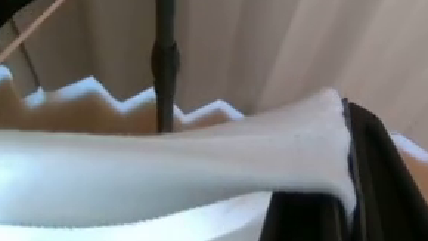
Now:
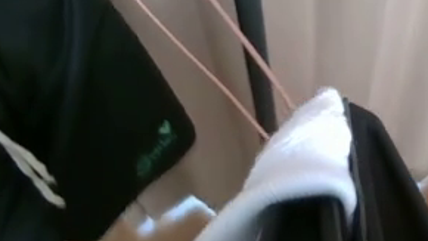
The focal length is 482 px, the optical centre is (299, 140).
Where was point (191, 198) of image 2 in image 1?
[90, 79]
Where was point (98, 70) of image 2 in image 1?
out of view
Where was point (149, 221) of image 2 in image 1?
[40, 92]
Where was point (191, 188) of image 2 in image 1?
[93, 68]
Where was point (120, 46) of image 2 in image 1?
out of view
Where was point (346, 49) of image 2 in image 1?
out of view
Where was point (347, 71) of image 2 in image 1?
out of view
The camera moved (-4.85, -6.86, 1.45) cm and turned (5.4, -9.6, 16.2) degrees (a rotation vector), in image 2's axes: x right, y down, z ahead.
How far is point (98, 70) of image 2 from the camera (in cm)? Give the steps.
Same point in image 1: out of view, so can't triangulate
Depth by eye ≈ 55.3 cm
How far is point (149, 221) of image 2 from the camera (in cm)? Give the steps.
Same point in image 1: (40, 92)
Lens distortion: small
Corrected for the turn = (40, 92) rotated by (-5.4, 9.6, -16.2) degrees = (138, 197)
Shift in y = 197 − 221 = -24 px
Pixels from centre = 197 − 140 = 57 px
Depth = (focal length × move down − pixels from centre × move ahead) / shift = (482 × (-6.86) − 57 × 1.45) / (-24) = (-3306.52 − 82.65) / (-24) = -3389.17 / (-24) = 141.2 cm
